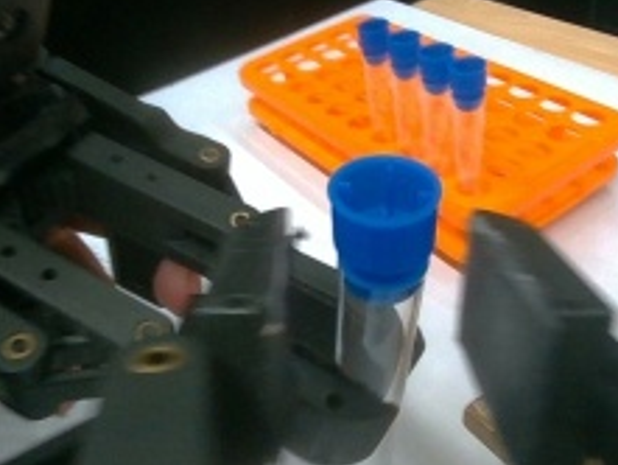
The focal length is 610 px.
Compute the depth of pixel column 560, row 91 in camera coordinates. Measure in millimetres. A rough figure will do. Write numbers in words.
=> three hundred fifty-four millimetres
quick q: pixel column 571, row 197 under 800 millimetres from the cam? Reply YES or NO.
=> YES
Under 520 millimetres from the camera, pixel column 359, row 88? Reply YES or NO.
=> YES
